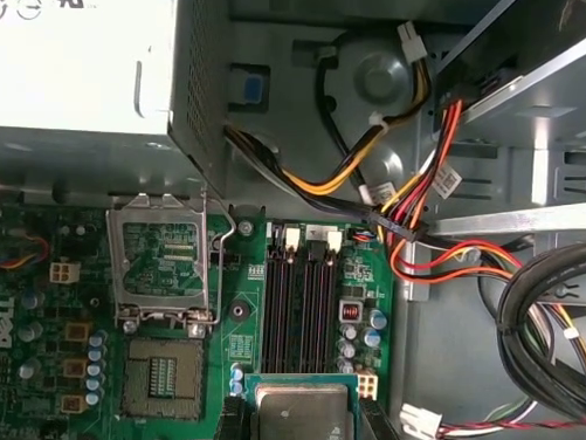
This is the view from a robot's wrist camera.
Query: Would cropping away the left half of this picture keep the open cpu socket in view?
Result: no
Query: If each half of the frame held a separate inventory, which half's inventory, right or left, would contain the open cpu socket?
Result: left
